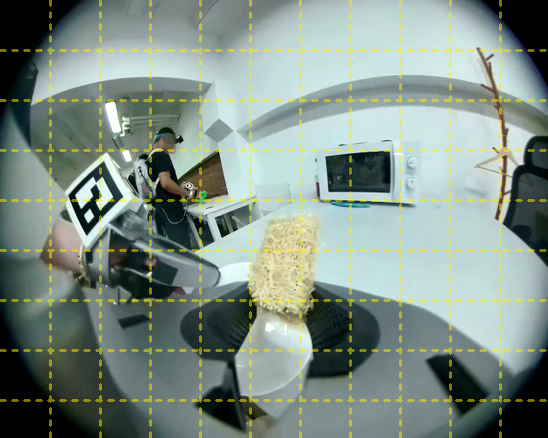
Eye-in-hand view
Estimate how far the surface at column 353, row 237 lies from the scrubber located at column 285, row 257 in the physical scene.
26.5 centimetres
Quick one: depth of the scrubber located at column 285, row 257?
9.1 centimetres
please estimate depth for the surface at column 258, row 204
119.6 centimetres
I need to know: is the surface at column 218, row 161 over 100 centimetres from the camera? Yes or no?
Yes
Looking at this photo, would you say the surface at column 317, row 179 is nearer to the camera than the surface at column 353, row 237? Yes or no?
No
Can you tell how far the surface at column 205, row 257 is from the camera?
30.7 centimetres
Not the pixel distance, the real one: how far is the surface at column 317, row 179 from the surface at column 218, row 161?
175.8 centimetres
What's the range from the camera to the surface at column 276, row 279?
8.2 centimetres
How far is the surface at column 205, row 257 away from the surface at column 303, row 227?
31.0 centimetres
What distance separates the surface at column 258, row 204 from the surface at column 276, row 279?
114.1 centimetres
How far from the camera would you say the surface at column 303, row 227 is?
10.1 centimetres
